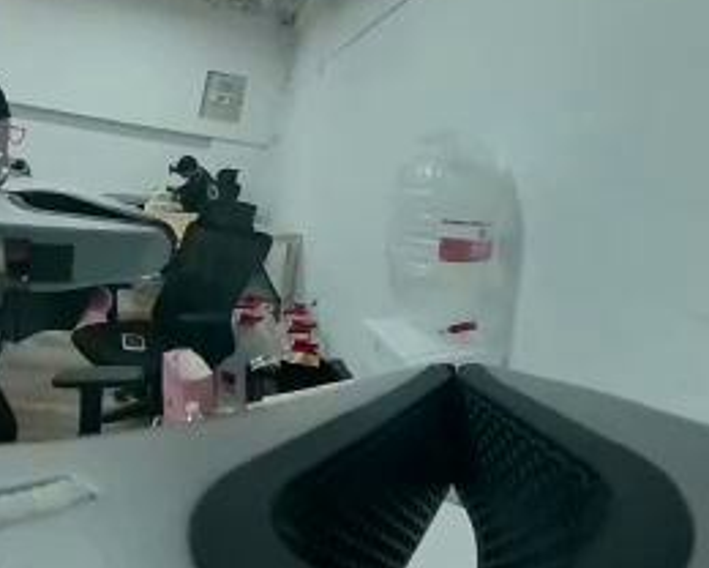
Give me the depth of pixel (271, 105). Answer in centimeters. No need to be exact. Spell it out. four hundred seventy-one centimetres
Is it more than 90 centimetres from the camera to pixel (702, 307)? no
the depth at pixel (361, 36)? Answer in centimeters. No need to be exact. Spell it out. two hundred twenty-two centimetres
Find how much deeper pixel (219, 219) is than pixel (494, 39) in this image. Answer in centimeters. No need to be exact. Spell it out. one hundred two centimetres
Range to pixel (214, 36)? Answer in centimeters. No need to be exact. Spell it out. four hundred twenty-two centimetres
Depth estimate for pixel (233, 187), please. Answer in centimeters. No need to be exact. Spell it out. four hundred sixteen centimetres
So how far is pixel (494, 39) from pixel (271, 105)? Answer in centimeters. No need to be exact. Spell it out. four hundred eighteen centimetres
